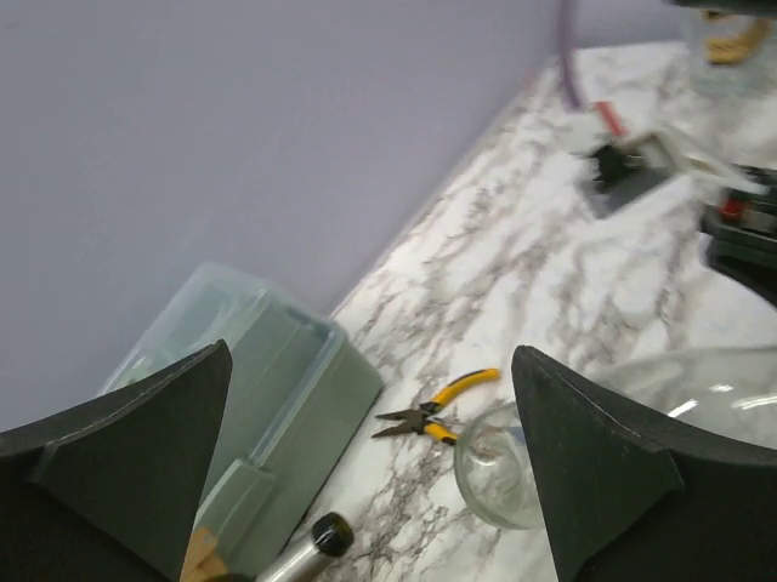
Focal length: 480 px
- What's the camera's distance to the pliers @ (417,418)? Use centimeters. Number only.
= 52.3
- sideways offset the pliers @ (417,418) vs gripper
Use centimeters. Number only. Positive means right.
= +3.4
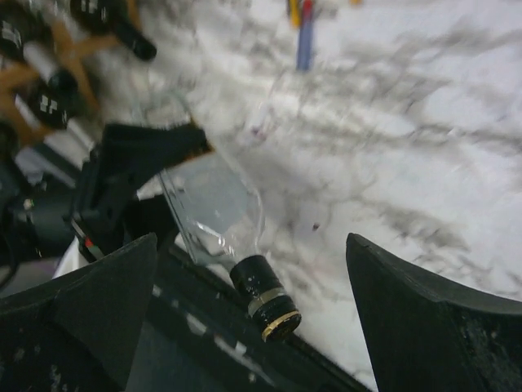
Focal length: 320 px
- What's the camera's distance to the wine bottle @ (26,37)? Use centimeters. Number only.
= 37.0
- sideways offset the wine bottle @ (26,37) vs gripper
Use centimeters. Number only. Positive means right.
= -27.0
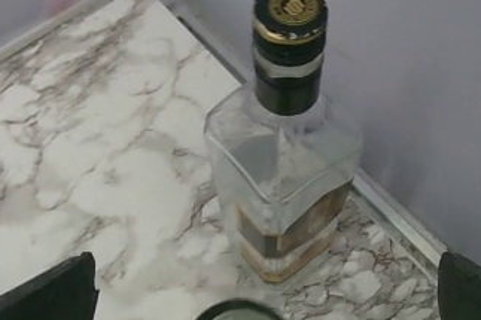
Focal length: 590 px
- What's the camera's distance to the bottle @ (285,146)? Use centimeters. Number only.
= 27.3
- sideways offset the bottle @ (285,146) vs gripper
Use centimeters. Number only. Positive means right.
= +0.5
